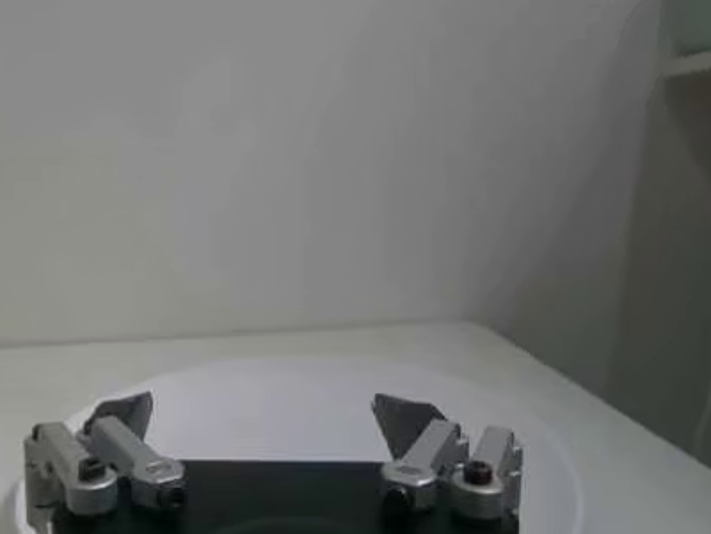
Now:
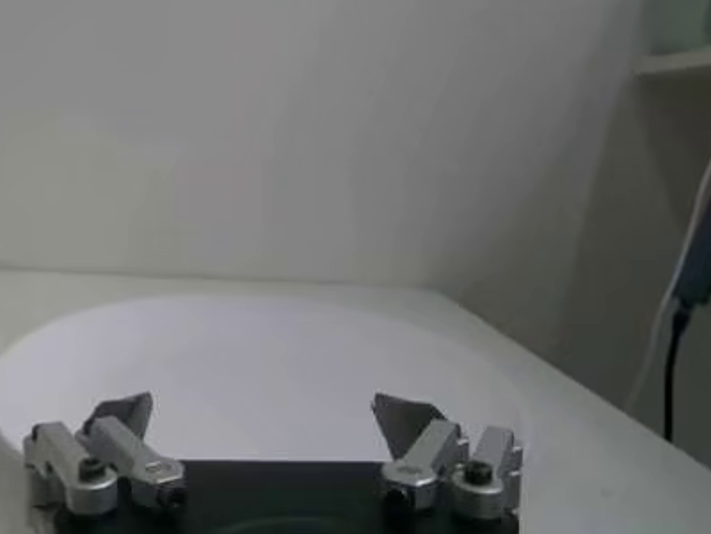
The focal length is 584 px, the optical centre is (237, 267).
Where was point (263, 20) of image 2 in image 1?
[269, 76]
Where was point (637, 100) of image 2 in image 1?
[667, 105]
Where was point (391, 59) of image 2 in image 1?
[402, 97]
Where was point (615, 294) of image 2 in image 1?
[673, 307]
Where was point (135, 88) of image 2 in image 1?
[151, 157]
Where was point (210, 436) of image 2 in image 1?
hidden
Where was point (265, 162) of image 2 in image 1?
[287, 214]
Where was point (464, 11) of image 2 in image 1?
[471, 40]
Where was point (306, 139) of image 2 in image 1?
[325, 186]
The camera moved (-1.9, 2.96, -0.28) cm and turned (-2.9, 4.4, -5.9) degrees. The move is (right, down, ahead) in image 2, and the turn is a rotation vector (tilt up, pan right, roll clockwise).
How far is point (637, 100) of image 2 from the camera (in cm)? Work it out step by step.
Same point in image 1: (667, 105)
Lens distortion: small
With the camera's turn undone = (667, 105) rotated by (2.9, -4.4, 5.9) degrees = (621, 124)
Shift in y = 124 − 100 = 24 px
Pixels from centre = 124 − 267 = -143 px
Depth = (focal length × move down − pixels from centre × move ahead) / shift = (584 × 2.96 − (-143) × (-0.28)) / 24 = (1728.64 − 40.04) / 24 = 1688.6 / 24 = 70.4 cm
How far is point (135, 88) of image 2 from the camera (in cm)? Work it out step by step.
Same point in image 1: (151, 157)
Lens distortion: small
With the camera's turn undone = (151, 157) rotated by (2.9, -4.4, 5.9) degrees = (117, 114)
Shift in y = 114 − 88 = 26 px
Pixels from centre = 114 − 267 = -153 px
Depth = (focal length × move down − pixels from centre × move ahead) / shift = (584 × 2.96 − (-153) × (-0.28)) / 26 = (1728.64 − 42.84) / 26 = 1685.8 / 26 = 64.8 cm
